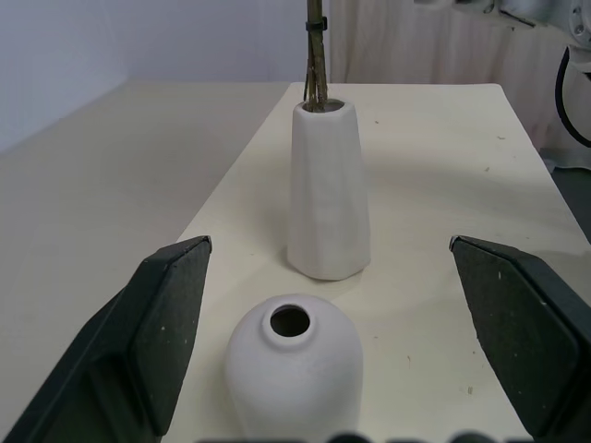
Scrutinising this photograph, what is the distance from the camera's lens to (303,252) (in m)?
0.302

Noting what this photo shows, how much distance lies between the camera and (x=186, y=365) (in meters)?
0.082

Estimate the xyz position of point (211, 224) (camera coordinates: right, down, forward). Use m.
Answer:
(-0.091, 0.002, 0.392)

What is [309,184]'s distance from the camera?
269 millimetres

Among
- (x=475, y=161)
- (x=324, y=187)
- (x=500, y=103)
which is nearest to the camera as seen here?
(x=324, y=187)

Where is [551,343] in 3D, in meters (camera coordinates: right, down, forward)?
(0.046, 0.022, 0.064)

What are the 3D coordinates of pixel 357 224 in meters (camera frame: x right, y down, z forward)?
(0.049, 0.001, 0.291)

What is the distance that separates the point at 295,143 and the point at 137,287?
211 mm

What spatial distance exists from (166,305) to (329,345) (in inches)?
4.73

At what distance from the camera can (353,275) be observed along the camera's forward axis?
0.320 meters

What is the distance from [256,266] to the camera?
0.336 meters

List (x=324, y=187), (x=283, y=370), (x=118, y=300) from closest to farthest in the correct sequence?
(x=118, y=300) → (x=283, y=370) → (x=324, y=187)

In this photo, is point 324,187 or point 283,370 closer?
point 283,370

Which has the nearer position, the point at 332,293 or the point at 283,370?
the point at 283,370

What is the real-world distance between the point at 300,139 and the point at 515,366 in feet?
0.682

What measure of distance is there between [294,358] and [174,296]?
106 mm

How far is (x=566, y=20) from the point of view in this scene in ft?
0.786

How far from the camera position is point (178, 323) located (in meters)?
0.077

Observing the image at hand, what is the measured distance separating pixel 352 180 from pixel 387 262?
0.099 meters

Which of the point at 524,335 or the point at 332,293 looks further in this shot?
the point at 332,293

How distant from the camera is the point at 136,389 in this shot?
62mm

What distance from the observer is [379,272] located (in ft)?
1.052

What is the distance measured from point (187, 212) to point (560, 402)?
39.4 centimetres
